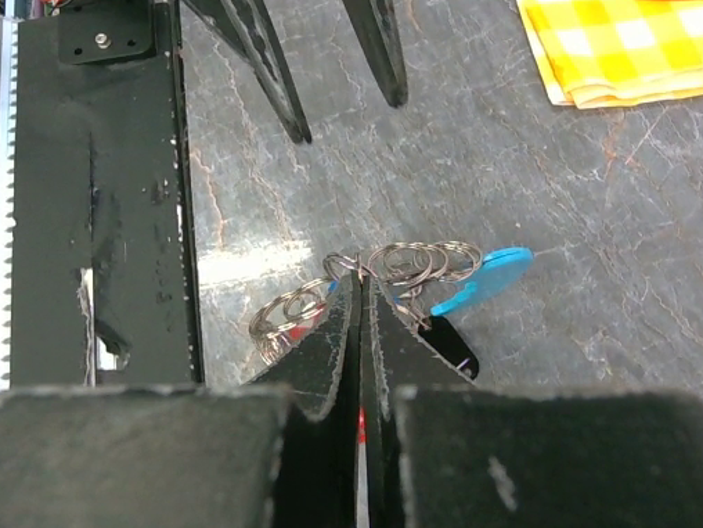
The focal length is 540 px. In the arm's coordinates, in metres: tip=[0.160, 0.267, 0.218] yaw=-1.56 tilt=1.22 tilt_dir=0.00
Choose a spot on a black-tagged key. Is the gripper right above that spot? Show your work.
Black-tagged key: pixel (442, 336)
Going straight down, the gripper lands at: (363, 361)
Gap right in the picture ≈ 0.049 m
Gap up in the picture ≈ 0.014 m
Picture right, in the arm's axes = (cos(yaw), sin(yaw)) = (cos(-1.56), sin(-1.56)) = (0.011, -1.000)
Picture up, in the arm's axes = (-sin(yaw), cos(yaw)) = (1.000, 0.011)
Move = gap right · picture right + gap up · picture up = 0.049 · (0.011, -1.000) + 0.014 · (1.000, 0.011) = (0.015, -0.049) m
Goal = tip + move = (0.160, 0.267) + (0.015, -0.049) = (0.175, 0.218) m
Length of the move = √(0.015² + (-0.049)²) = 0.051 m
Lined up (within 0.02 m)? 0.051 ≥ 0.02, so no
